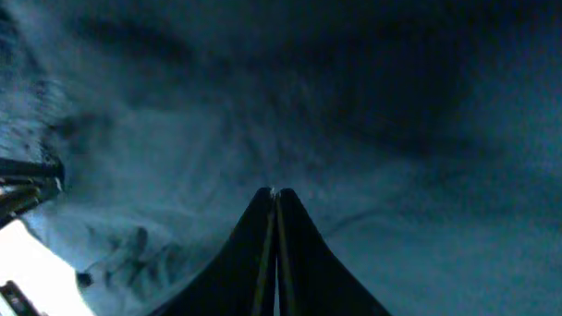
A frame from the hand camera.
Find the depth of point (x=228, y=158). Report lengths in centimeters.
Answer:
About 18.2 centimeters from the camera.
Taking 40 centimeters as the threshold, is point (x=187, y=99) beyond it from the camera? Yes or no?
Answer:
no
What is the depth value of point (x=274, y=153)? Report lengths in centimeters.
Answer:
16.6 centimeters from the camera.
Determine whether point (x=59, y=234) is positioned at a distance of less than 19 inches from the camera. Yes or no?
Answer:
yes
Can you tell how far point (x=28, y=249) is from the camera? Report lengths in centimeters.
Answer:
It's roughly 38.4 centimeters from the lens.
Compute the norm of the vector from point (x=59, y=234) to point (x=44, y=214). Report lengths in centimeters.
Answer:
I'd say 2.9 centimeters.
